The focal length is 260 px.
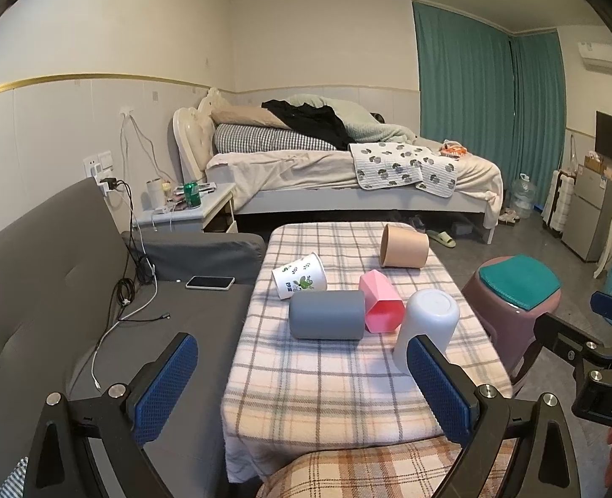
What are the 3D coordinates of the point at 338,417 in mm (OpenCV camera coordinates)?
(38, 192, 252)

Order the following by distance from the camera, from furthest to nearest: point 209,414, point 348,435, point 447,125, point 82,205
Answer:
point 447,125, point 82,205, point 209,414, point 348,435

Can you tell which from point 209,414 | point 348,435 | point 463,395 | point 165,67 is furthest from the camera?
point 165,67

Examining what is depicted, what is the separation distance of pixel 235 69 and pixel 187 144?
1.730m

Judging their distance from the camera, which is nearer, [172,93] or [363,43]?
[172,93]

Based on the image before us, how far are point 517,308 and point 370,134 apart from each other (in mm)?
1594

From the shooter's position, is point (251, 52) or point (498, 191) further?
point (251, 52)

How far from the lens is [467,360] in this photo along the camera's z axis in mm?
297

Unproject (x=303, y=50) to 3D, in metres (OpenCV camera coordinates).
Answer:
(-0.010, -2.201, 2.257)

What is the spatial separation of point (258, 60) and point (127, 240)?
2.561m

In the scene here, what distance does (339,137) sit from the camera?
1567 millimetres

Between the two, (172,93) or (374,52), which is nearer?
(172,93)

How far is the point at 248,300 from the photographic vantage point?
0.768 m

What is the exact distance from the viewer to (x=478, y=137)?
258.9 cm

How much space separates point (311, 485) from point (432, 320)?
209 mm

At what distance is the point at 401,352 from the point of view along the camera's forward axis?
0.974 ft

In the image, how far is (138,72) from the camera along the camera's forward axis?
0.888 metres

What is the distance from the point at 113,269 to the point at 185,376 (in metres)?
0.857

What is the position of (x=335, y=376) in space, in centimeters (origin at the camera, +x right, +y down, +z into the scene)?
(3.9, 16.4, 30.5)

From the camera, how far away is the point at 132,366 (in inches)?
20.44

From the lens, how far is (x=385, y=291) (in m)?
0.364

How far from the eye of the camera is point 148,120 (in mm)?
1061

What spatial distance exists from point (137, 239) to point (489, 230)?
82.98 inches
